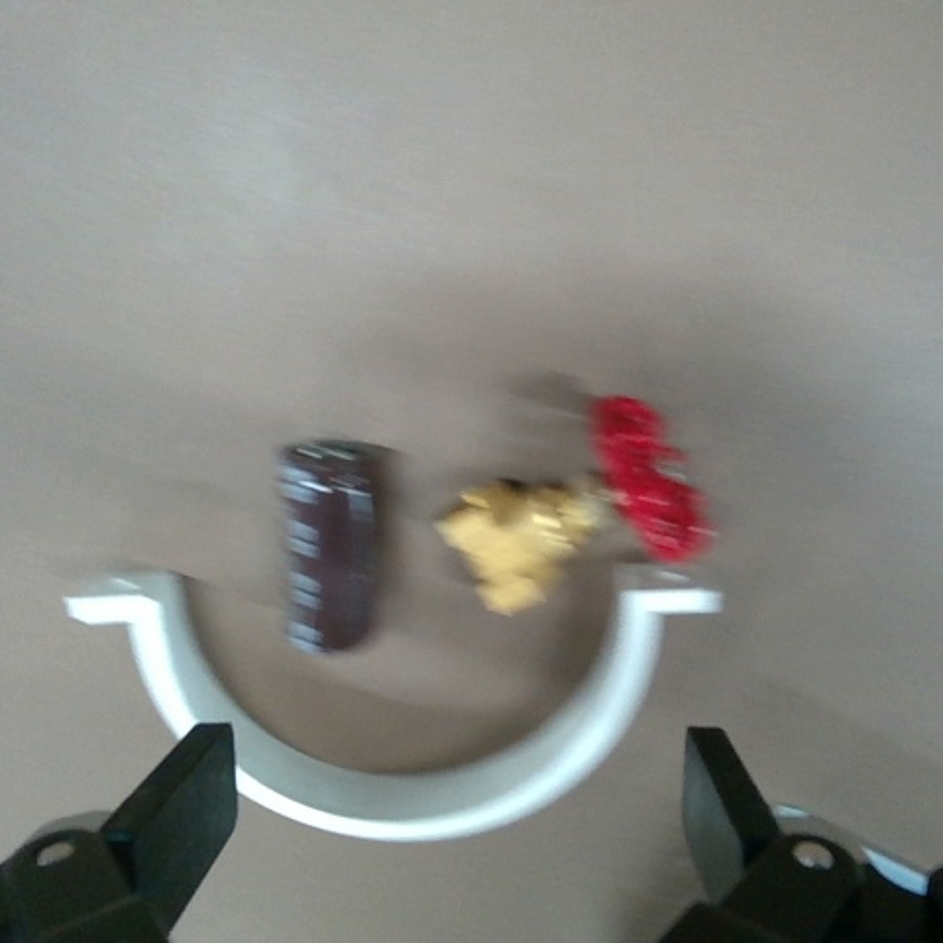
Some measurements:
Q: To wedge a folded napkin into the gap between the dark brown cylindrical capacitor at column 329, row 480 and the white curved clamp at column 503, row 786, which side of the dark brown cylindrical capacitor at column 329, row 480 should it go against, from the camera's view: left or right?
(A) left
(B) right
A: (B) right
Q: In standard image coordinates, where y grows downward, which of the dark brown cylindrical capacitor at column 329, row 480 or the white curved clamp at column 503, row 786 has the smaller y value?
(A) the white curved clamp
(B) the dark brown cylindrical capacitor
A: (B) the dark brown cylindrical capacitor
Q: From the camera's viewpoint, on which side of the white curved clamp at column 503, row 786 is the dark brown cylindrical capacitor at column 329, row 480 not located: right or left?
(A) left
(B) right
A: (B) right
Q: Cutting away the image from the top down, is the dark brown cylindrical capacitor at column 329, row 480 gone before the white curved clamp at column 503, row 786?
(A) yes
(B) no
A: (A) yes
